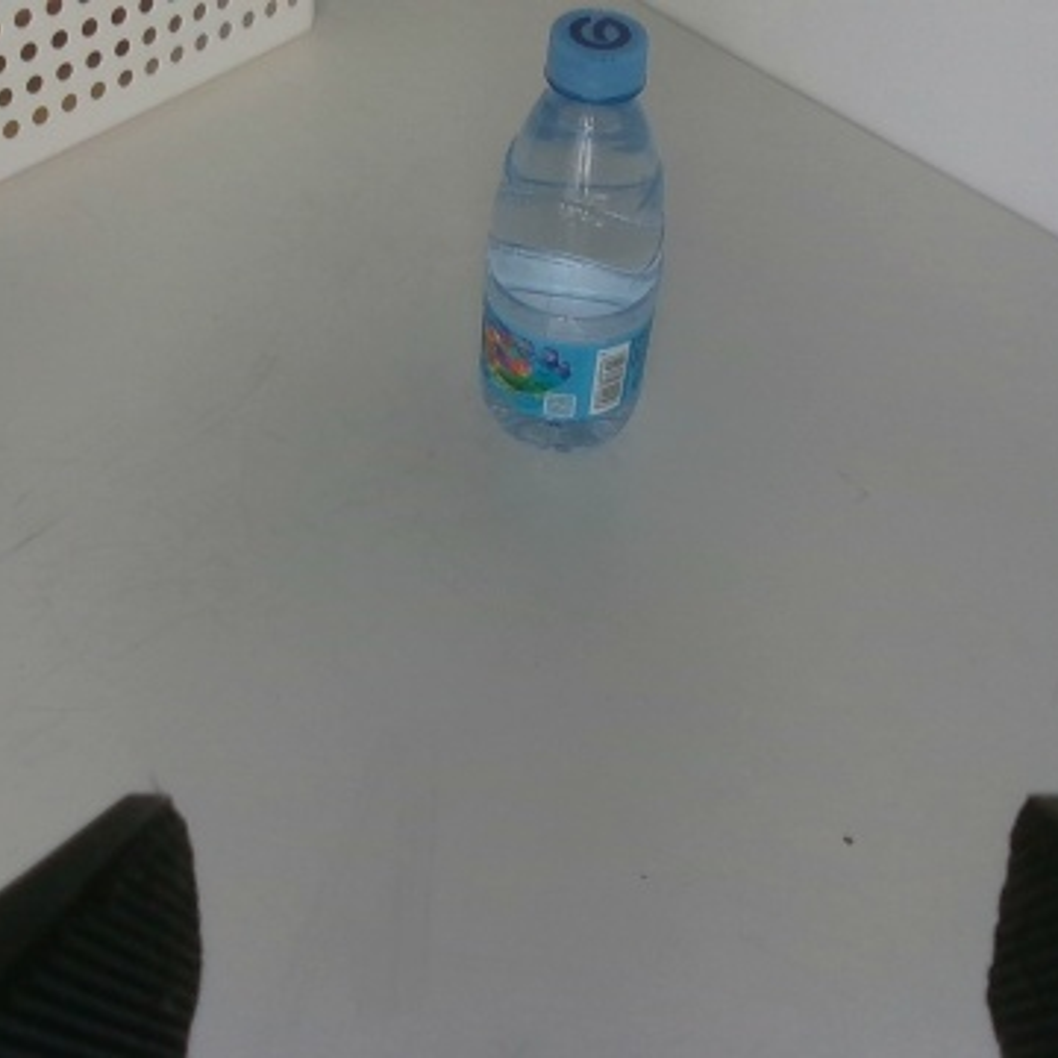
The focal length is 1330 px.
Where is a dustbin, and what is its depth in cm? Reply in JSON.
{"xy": [7, 86], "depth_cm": 57.4}
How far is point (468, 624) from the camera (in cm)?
47.4
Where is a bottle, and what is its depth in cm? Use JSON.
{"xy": [574, 251], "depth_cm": 44.9}
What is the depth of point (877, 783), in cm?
44.1
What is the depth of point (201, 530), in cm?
49.3
